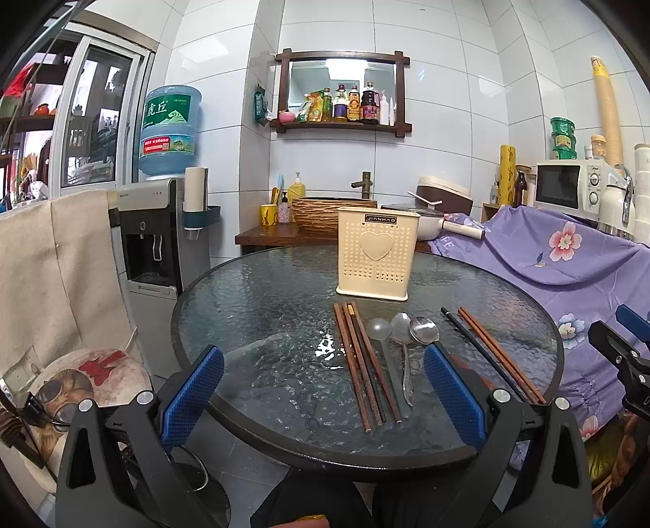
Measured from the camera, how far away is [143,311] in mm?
896

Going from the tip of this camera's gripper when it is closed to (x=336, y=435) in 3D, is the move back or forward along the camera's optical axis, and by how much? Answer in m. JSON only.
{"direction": "forward", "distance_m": 0.049}

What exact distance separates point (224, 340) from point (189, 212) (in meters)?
0.699

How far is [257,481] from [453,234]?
4.020 feet

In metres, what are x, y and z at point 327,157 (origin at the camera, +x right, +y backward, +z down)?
(0.015, -1.288, -0.644)

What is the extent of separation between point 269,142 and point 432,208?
0.951 m

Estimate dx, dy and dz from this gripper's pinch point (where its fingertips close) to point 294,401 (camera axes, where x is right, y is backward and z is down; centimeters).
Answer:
(-2.9, -8.6, 8.9)

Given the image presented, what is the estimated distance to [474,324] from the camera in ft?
1.139

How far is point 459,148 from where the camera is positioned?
117.9cm

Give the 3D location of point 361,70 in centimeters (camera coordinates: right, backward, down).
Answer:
(21.7, -108.8, -118.1)

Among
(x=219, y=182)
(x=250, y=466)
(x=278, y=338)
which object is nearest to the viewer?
(x=278, y=338)

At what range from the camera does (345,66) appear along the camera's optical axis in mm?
1087

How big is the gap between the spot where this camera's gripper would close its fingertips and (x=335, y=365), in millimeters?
161

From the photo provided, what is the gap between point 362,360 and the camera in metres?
0.275

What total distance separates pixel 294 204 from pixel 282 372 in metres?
0.891

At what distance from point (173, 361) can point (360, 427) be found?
1141 mm

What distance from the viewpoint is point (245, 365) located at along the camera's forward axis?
26.3 cm

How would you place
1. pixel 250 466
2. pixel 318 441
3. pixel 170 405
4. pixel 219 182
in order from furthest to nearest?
pixel 219 182
pixel 250 466
pixel 318 441
pixel 170 405

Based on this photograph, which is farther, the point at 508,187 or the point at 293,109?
the point at 293,109

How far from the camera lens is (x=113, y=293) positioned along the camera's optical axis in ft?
2.590

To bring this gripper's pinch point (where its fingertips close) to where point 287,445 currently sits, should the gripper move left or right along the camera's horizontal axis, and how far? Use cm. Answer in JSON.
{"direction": "left", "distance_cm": 2.9}

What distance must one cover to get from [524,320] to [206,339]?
0.542 metres

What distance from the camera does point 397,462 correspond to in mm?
146

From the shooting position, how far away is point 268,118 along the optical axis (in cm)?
101.2

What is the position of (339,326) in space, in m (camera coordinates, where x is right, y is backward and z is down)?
(0.022, -0.348, 0.076)

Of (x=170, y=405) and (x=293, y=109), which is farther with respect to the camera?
(x=293, y=109)

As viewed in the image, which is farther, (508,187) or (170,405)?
(508,187)
